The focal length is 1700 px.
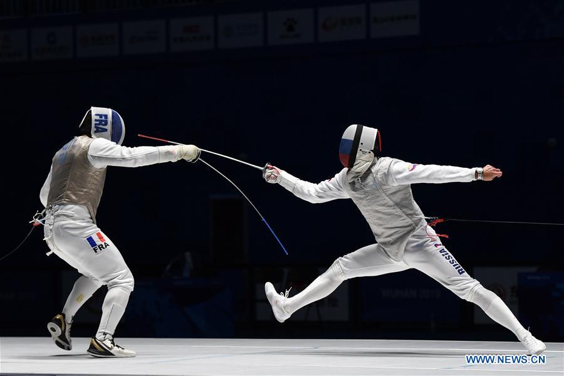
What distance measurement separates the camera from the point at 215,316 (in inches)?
643

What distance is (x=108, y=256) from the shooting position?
30.5 feet

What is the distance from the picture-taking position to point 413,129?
2375 cm

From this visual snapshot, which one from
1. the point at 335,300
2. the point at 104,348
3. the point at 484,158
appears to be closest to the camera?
the point at 104,348

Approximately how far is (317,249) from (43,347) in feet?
43.5

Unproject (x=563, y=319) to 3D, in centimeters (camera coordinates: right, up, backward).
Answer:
(233, -109, -1416)

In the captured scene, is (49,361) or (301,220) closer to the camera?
(49,361)

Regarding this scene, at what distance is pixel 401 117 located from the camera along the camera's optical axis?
23.8 metres

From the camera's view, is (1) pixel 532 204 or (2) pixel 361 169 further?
(1) pixel 532 204

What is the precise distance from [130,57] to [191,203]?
8.11ft

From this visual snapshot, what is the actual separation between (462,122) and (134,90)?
18.1ft

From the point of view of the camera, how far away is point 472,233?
2323cm

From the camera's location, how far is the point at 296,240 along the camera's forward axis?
24.7 m

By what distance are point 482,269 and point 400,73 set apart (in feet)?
19.2

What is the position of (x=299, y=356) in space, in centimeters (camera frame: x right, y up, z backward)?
(10, -97, -979)

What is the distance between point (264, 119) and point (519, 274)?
10.8 metres

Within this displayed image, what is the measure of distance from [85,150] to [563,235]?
45.4 feet

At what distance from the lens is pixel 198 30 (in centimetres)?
2525

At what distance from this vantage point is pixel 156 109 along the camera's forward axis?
25875 mm

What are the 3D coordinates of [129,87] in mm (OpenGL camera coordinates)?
(-2337, 1541, -26109)

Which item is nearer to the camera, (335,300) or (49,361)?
(49,361)

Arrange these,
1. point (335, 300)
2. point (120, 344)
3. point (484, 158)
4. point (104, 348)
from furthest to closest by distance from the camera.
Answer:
point (484, 158), point (335, 300), point (120, 344), point (104, 348)

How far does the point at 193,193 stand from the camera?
25562mm
